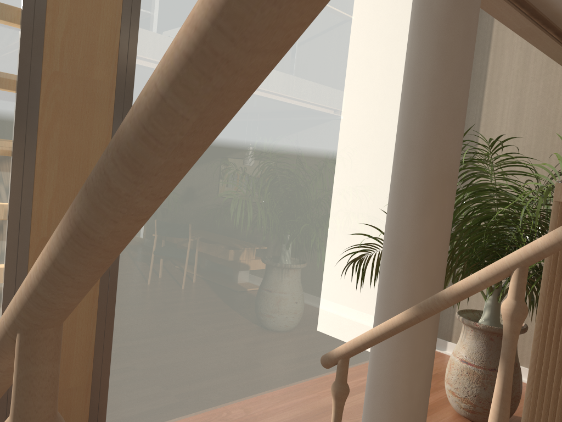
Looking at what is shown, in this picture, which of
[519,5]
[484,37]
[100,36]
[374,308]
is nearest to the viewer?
[519,5]

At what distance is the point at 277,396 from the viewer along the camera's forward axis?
3525mm

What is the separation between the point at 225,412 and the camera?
127 inches

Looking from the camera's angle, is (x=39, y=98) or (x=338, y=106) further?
(x=338, y=106)

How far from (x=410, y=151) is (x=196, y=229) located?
5.90 feet

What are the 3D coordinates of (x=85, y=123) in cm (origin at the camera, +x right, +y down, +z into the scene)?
(-98, -44, 244)

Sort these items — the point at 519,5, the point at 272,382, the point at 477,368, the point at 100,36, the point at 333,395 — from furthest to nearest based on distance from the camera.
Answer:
the point at 272,382 → the point at 477,368 → the point at 100,36 → the point at 519,5 → the point at 333,395

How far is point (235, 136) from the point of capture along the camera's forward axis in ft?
10.2

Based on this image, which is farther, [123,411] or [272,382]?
[272,382]

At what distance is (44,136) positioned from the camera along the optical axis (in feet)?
7.61

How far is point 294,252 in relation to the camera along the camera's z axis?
3.61 m

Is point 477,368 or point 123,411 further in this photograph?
point 477,368

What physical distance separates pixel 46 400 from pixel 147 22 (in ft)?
8.50

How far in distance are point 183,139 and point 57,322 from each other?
0.21 metres

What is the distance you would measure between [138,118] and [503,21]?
2447 millimetres

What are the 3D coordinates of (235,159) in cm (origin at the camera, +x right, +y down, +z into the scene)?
(-29, -33, 312)

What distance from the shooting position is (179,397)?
3.05 metres

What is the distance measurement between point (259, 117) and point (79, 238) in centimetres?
301

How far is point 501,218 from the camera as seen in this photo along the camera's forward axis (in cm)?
304

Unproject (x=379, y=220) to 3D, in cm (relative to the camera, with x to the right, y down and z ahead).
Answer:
(87, 8, 429)

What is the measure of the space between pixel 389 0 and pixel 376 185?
1.53 m

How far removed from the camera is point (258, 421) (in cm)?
315

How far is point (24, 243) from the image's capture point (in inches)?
91.1
